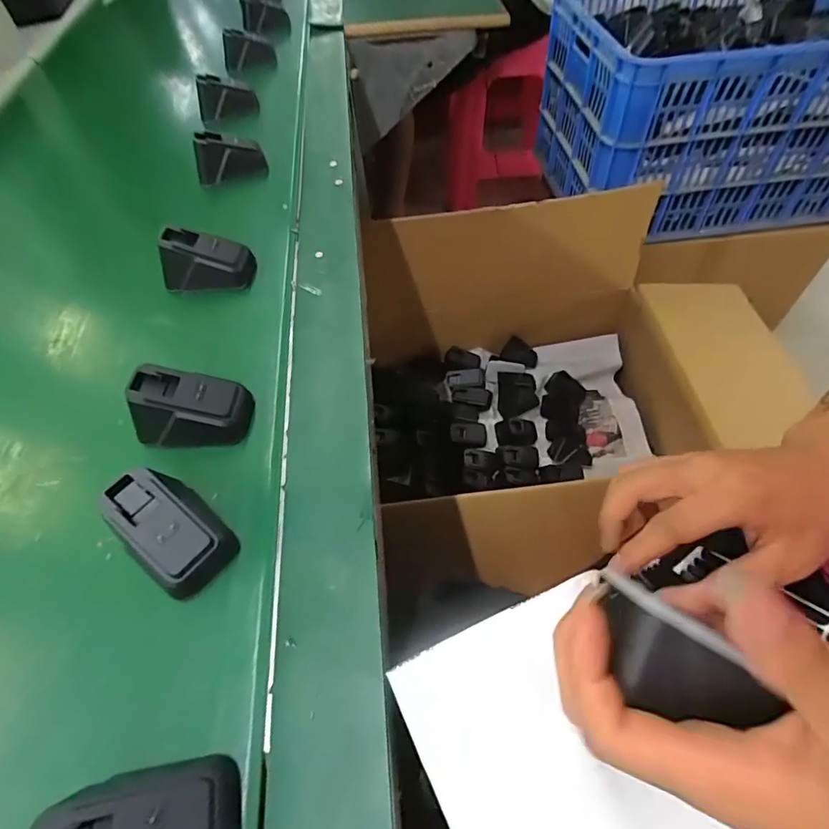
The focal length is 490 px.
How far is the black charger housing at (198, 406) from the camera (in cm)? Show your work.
Edge pixels: (126, 396), (252, 420)
Physical size ~ 8.0 cm
Size in the image = sqrt((252 - 126)**2 + (420 - 396)**2) = 128 px
Distance = focal length * physical size / size in the image = 490 * 8.0 / 128 = 30.6 cm
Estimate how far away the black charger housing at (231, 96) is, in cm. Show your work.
Edge pixels: (198, 98), (258, 99)
Physical size ~ 7.1 cm
Size in the image = sqrt((258 - 198)**2 + (99 - 98)**2) = 60 px
Distance = focal length * physical size / size in the image = 490 * 7.1 / 60 = 58.0 cm
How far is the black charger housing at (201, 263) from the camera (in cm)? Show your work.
Edge pixels: (160, 260), (256, 261)
Physical size ~ 7.8 cm
Size in the image = sqrt((256 - 160)**2 + (261 - 260)**2) = 96 px
Distance = focal length * physical size / size in the image = 490 * 7.8 / 96 = 39.8 cm
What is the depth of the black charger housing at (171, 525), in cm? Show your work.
Edge pixels: (120, 477), (215, 577)
Physical size ~ 7.3 cm
Size in the image = sqrt((215 - 120)**2 + (577 - 477)**2) = 138 px
Distance = focal length * physical size / size in the image = 490 * 7.3 / 138 = 25.9 cm
